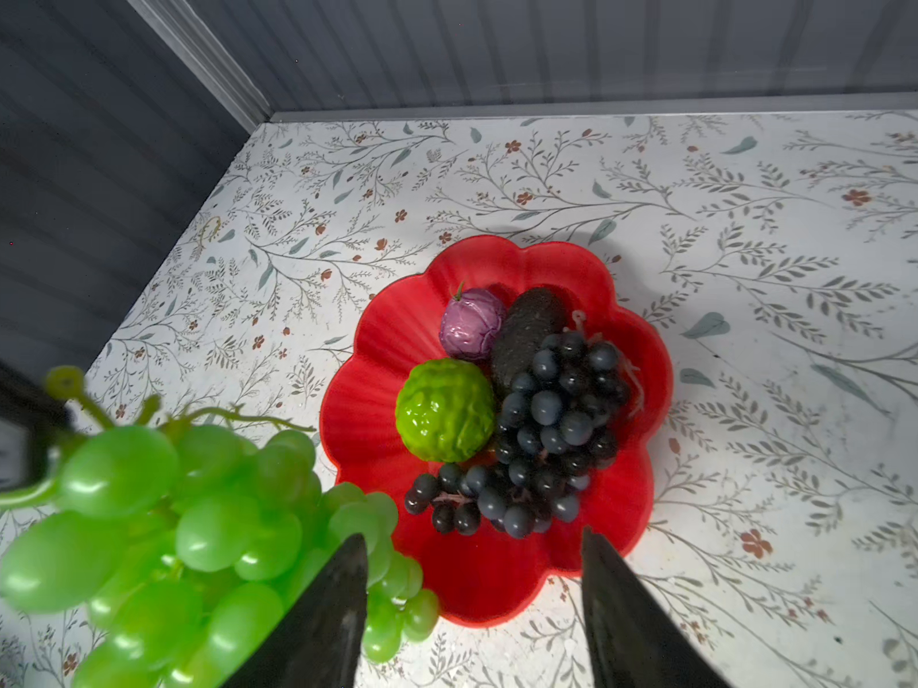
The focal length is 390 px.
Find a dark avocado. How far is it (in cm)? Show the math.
Pixel: (536, 313)
Opposite edges: (492, 370), (554, 294)
Span in pixels = √((554 − 492)² + (370 − 294)²) = 98 px
Physical span ≈ 6.9 cm
Depth = focal length × physical span ÷ span in pixels = 390 × 6.9 ÷ 98 = 27.5 cm
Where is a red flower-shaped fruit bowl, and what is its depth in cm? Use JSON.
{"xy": [486, 571], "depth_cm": 24.4}
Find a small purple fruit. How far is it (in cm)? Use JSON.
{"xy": [475, 313], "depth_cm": 29.3}
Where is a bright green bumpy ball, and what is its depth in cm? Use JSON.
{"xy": [444, 399], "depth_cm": 25.4}
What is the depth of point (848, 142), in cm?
30.3
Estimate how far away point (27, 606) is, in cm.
7.6
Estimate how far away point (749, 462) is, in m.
0.243
